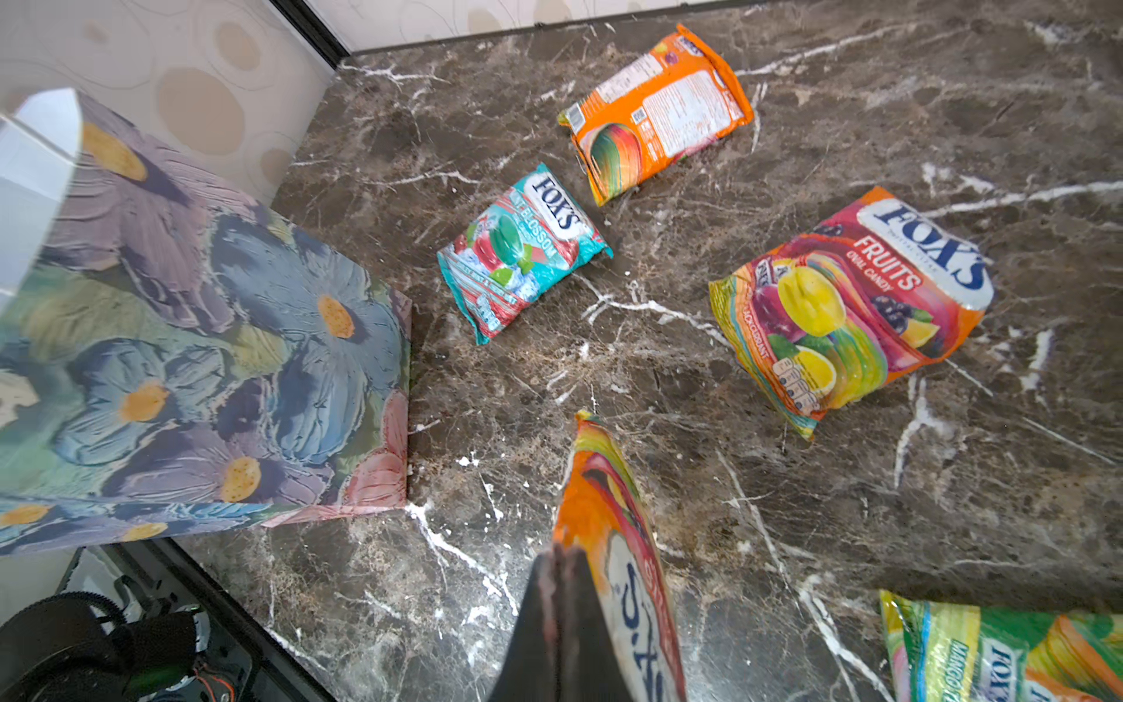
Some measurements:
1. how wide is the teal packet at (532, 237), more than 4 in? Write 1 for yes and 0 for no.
1
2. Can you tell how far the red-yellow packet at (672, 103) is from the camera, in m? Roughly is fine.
0.35 m.
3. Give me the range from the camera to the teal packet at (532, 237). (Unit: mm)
363 mm.
